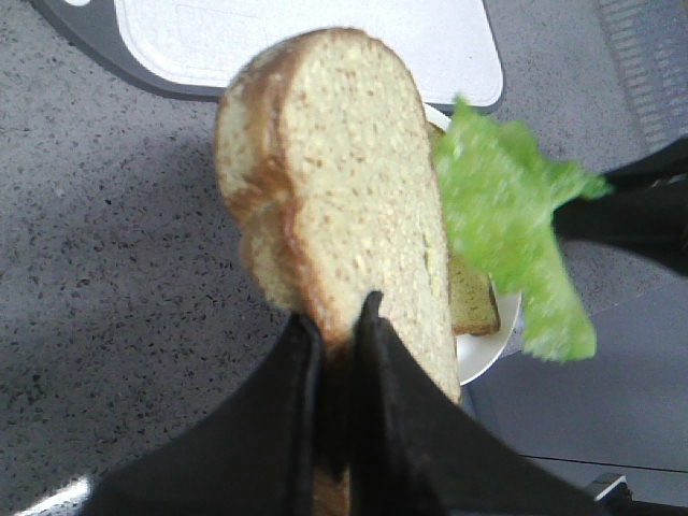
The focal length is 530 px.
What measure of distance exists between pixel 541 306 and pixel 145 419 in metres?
0.191

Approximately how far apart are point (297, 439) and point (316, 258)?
0.043 m

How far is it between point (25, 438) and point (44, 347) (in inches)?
1.33

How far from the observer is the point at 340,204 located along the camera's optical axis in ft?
0.394

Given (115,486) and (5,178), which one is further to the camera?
(5,178)

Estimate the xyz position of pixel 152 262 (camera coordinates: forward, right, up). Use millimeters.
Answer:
(245, -89, -13)

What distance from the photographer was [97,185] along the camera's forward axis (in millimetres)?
240

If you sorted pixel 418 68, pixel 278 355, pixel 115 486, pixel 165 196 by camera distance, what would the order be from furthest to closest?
pixel 418 68 > pixel 165 196 > pixel 278 355 > pixel 115 486

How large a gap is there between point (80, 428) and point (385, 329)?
16.3 centimetres

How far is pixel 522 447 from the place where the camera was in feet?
4.188

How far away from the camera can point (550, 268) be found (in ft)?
0.871

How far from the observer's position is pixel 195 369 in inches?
9.59

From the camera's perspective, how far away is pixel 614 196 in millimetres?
276

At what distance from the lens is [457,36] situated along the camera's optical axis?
0.415m

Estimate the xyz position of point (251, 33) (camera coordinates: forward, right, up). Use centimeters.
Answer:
(30.3, -5.4, 11.4)

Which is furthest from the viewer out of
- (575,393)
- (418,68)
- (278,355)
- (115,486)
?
(575,393)

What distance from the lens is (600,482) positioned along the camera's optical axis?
562 millimetres

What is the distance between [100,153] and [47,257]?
5.3cm

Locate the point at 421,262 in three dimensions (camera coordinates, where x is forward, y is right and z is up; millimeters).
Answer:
(157, 23, -9)

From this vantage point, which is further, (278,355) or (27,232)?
(27,232)

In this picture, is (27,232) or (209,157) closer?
(27,232)

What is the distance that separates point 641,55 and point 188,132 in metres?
0.578

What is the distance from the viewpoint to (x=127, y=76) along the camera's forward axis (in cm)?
25.8
